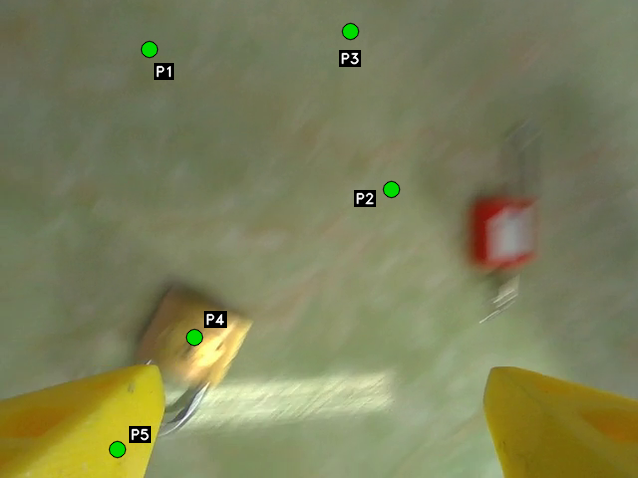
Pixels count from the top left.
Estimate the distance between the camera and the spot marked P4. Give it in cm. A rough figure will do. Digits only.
20

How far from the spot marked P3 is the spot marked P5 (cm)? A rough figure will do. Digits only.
25

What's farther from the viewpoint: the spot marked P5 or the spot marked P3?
spot marked P3

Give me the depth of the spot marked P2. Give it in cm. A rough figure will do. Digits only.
26

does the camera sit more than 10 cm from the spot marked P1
Yes.

